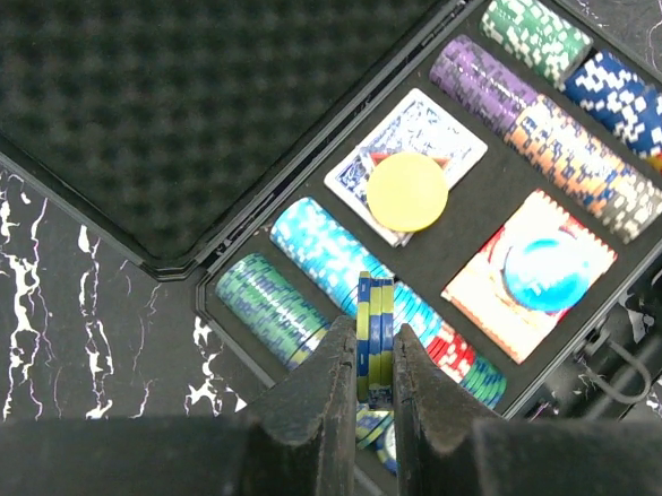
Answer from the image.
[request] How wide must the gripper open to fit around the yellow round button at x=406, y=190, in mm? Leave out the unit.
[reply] 51
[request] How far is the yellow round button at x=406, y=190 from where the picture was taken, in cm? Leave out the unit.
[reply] 30.8
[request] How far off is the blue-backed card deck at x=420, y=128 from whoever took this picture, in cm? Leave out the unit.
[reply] 32.4
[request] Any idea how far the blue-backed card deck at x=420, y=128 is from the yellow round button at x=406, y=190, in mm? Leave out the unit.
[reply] 48
